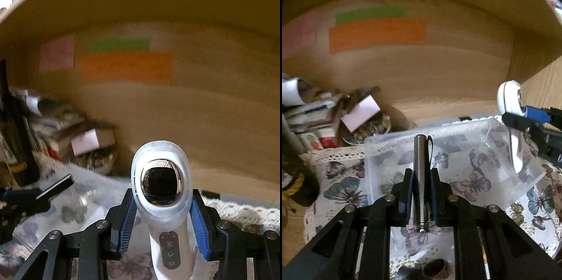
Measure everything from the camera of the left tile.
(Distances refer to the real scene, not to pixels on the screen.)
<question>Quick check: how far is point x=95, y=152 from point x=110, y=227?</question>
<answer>Looks like 0.277 m.</answer>
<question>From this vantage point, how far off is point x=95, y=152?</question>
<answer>Around 0.340 m.</answer>
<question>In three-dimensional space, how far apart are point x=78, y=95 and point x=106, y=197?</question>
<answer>Somewhere around 0.248 m.</answer>
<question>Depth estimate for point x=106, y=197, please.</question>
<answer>The camera is 0.299 m from point x=106, y=197.</answer>
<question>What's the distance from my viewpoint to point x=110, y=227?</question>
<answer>About 0.075 m.</answer>
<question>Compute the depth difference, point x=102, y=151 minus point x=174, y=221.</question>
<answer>Point x=102, y=151 is 0.248 m farther back.</answer>
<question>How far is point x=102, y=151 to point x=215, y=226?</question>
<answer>0.306 m</answer>
